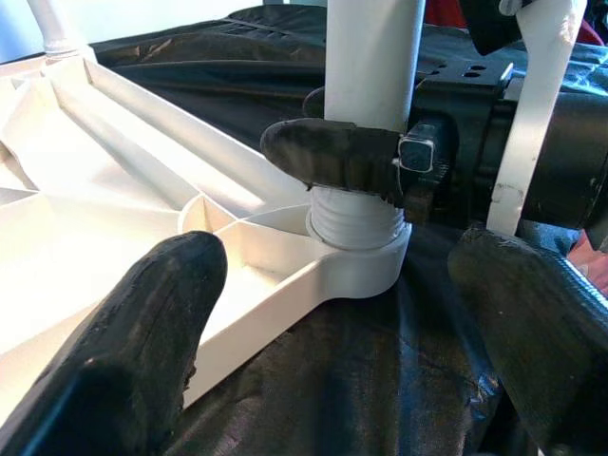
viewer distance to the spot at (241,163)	9.5 inches
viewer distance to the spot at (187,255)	3.1 inches
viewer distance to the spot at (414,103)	5.3 inches
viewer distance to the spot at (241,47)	17.8 inches
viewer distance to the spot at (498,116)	4.6 inches
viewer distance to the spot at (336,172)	5.4 inches
